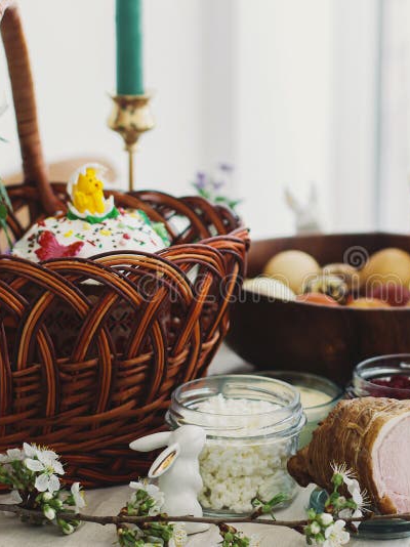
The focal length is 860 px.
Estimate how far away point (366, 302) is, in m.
1.006
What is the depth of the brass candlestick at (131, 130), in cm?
106.1
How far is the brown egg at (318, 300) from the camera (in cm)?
98.8
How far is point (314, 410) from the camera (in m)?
0.878
